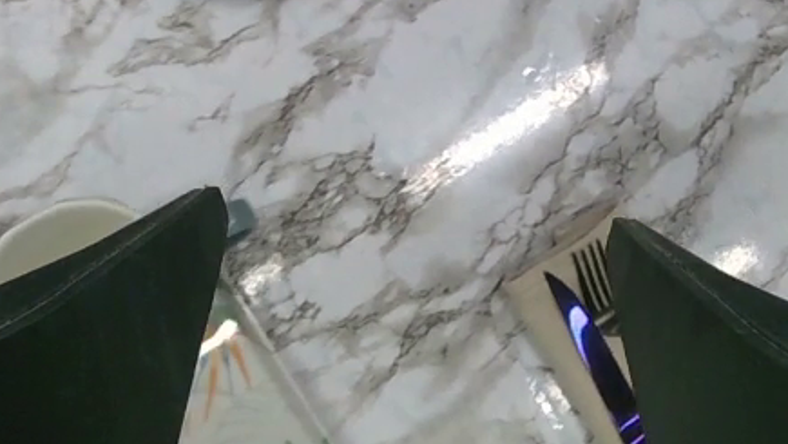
How far is the fingertip position from the knife @ column 611, row 385?
(A) 32.1 centimetres
(B) 21.2 centimetres
A
